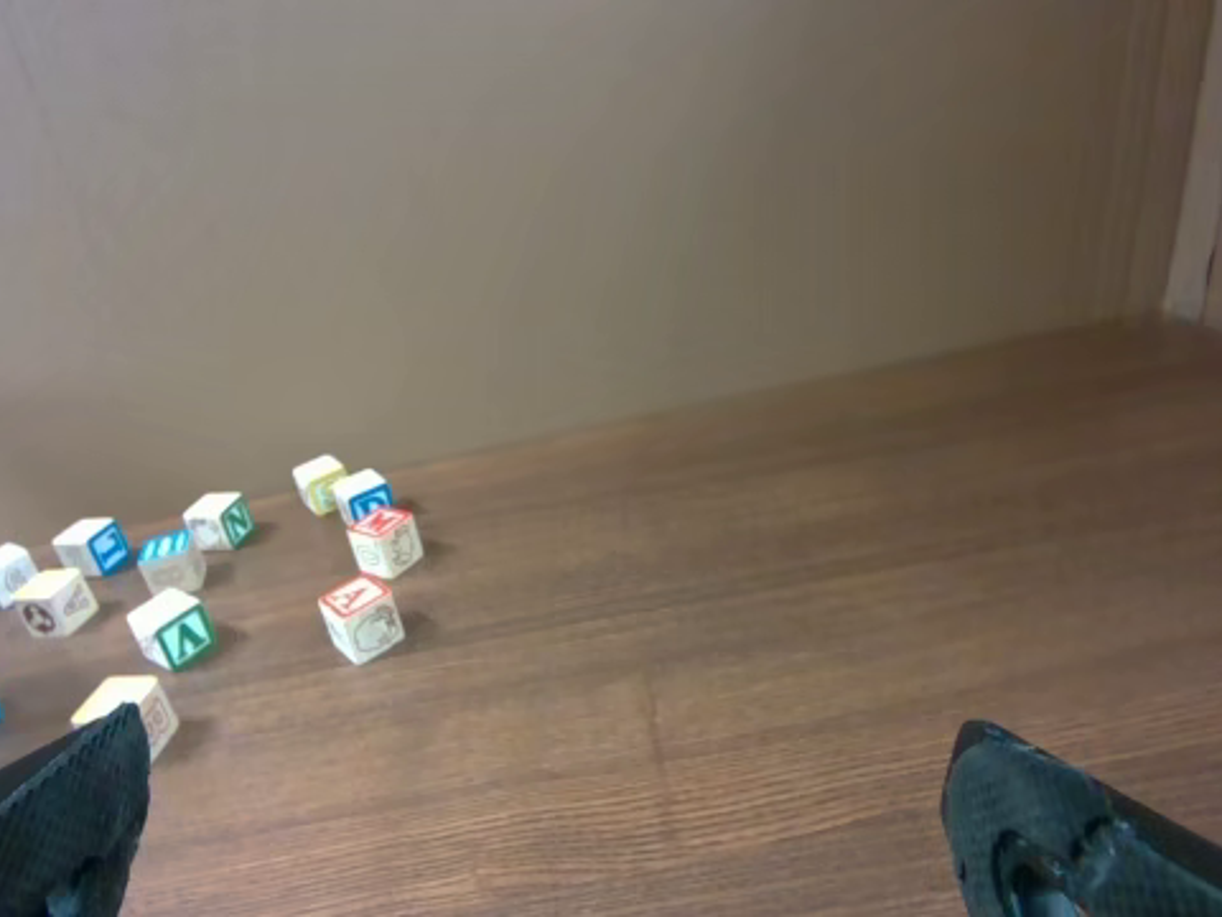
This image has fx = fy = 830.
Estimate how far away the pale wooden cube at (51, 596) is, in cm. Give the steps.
Physical size ≈ 3.9 cm
Opposite edges: (37, 578), (75, 629)
Apparent size = √((75 - 37)² + (629 - 578)²) = 64 px
Depth = focal length · physical size / apparent size = 830 · 3.9 / 64 = 50.6 cm
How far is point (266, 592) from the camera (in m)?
0.509
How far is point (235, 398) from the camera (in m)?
0.608
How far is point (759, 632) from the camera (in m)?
0.396
